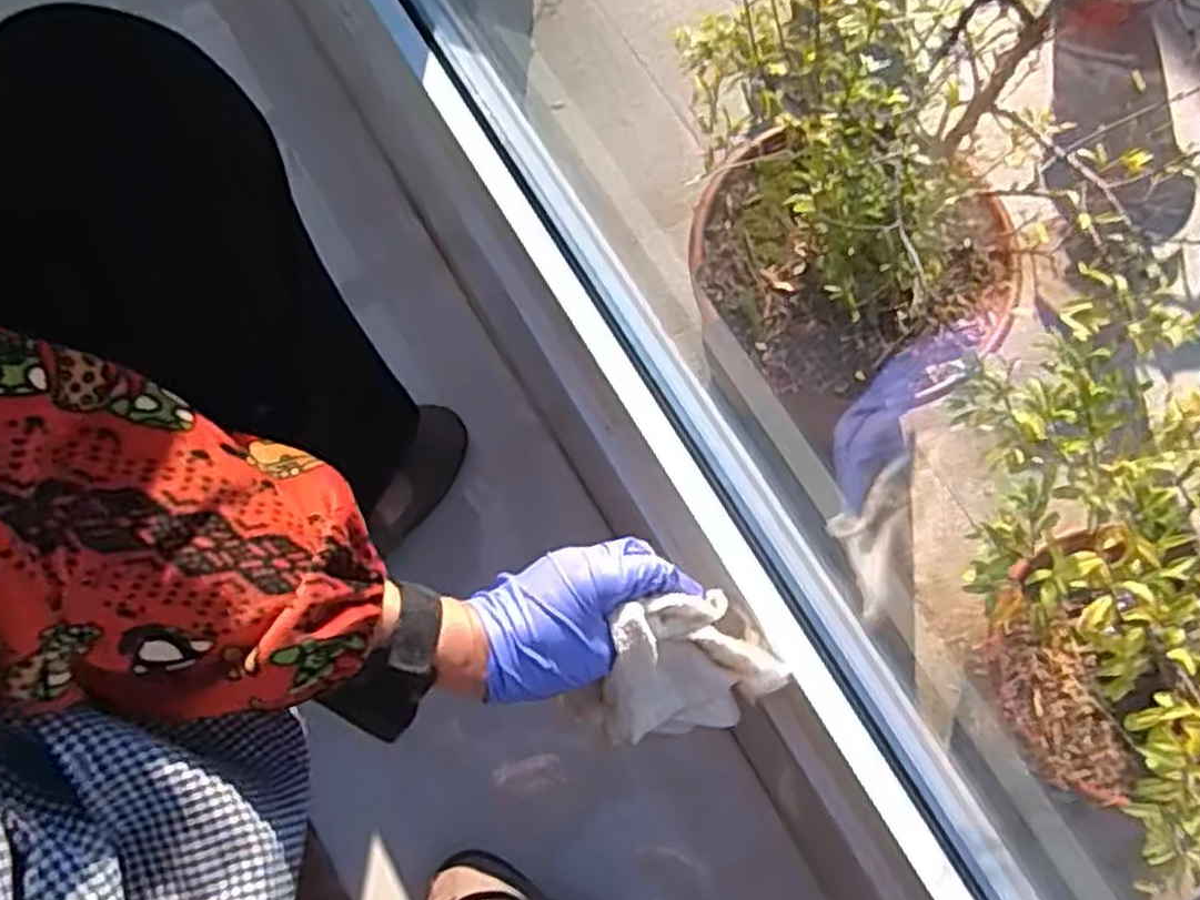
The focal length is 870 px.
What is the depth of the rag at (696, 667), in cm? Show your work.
Edge pixels: (605, 679), (791, 679)
True size ≈ 10.9 cm
Size in pixels = 791 - 605 = 186 px
Depth = focal length · true size / size in pixels = 870 · 10.9 / 186 = 51.0 cm
